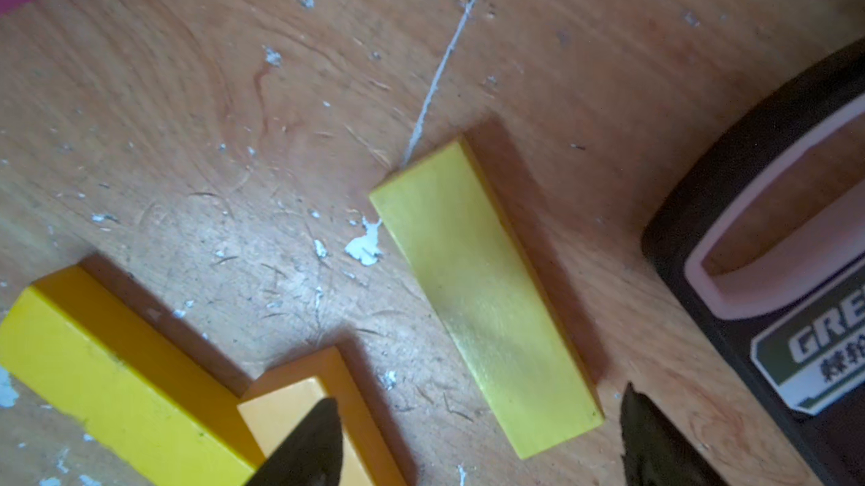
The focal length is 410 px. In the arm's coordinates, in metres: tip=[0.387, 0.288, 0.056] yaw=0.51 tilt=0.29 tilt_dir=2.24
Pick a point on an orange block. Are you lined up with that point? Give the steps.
Orange block: at (367, 467)
Going straight down, the gripper lands at: (489, 360)
Offset right in the picture ≈ -0.038 m
Offset up in the picture ≈ -0.036 m
Picture right, in the arm's axes = (cos(yaw), sin(yaw)) = (cos(0.51), sin(0.51)) = (0.873, 0.488)
Picture up, in the arm's axes = (-sin(yaw), cos(yaw)) = (-0.488, 0.873)
Move = offset right × picture right + offset up × picture up = -0.038 × (0.873, 0.488) + (-0.036) × (-0.488, 0.873) = (-0.016, -0.050) m
Target = tip + move = (0.387, 0.288) + (-0.016, -0.050) = (0.371, 0.238) m
Distance to move = √((-0.016)² + (-0.050)²) = 0.052 m
Lined up (within 0.02 m)? 0.052 ≥ 0.02, so no
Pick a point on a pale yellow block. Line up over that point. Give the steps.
Pale yellow block: at (480, 295)
Going straight down, the gripper lands at: (489, 360)
Offset right in the picture ≈ -0.002 m
Offset up in the picture ≈ 0.018 m
Picture right, in the arm's axes = (cos(yaw), sin(yaw)) = (cos(0.51), sin(0.51)) = (0.873, 0.488)
Picture up, in the arm's axes = (-sin(yaw), cos(yaw)) = (-0.488, 0.873)
Move = offset right × picture right + offset up × picture up = -0.002 × (0.873, 0.488) + 0.018 × (-0.488, 0.873) = (-0.011, 0.015) m
Target = tip + move = (0.387, 0.288) + (-0.011, 0.015) = (0.376, 0.303) m
Distance to move = √((-0.011)² + 0.015²) = 0.019 m
Lined up before the move (within 0.02 m)? 0.019 < 0.02, so yes
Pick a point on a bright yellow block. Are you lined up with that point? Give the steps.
Bright yellow block: at (116, 384)
Going straight down, the gripper lands at: (489, 360)
Offset right in the picture ≈ -0.115 m
Offset up in the picture ≈ -0.013 m
Picture right, in the arm's axes = (cos(yaw), sin(yaw)) = (cos(0.51), sin(0.51)) = (0.873, 0.488)
Picture up, in the arm's axes = (-sin(yaw), cos(yaw)) = (-0.488, 0.873)
Move = offset right × picture right + offset up × picture up = -0.115 × (0.873, 0.488) + (-0.013) × (-0.488, 0.873) = (-0.094, -0.067) m
Target = tip + move = (0.387, 0.288) + (-0.094, -0.067) = (0.293, 0.221) m
Distance to move = √((-0.094)² + (-0.067)²) = 0.115 m
Lined up (within 0.02 m)? 0.115 ≥ 0.02, so no
